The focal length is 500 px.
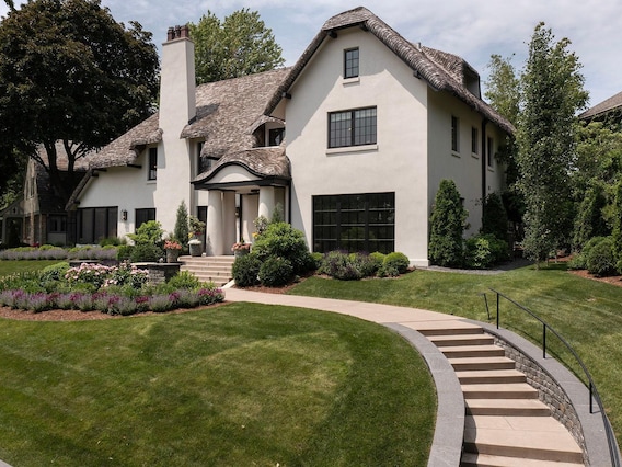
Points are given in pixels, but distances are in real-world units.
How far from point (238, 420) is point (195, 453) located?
748mm

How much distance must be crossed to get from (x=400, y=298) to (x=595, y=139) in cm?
1144

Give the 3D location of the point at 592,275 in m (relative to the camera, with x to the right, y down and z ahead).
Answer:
(7.85, 1.18, 14.09)

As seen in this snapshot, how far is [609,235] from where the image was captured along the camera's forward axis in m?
16.5

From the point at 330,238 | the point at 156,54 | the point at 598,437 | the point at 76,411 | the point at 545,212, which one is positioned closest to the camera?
the point at 598,437

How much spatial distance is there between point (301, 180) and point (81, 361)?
11.3 metres

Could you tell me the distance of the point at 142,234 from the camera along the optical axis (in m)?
21.8

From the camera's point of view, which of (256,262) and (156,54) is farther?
(156,54)

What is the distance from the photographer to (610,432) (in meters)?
5.45

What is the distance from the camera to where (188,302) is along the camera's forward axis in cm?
1219

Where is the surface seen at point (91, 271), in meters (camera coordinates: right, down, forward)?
(-6.57, 1.13, 14.67)

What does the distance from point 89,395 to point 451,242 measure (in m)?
11.9

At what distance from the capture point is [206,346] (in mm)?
9194

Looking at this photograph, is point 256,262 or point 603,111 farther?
point 603,111

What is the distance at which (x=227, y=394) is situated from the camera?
751 centimetres

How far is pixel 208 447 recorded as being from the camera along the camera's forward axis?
6411 mm

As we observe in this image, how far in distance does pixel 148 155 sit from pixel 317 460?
2179 centimetres

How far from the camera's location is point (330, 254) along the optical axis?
16872mm

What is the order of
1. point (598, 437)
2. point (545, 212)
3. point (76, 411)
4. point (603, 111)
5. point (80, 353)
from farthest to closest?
point (603, 111) > point (545, 212) > point (80, 353) > point (76, 411) > point (598, 437)

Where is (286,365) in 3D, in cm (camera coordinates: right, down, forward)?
(-41, 217, 815)

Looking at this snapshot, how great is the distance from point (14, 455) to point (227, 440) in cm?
300

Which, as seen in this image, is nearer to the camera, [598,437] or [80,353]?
[598,437]

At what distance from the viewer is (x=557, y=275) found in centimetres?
1426
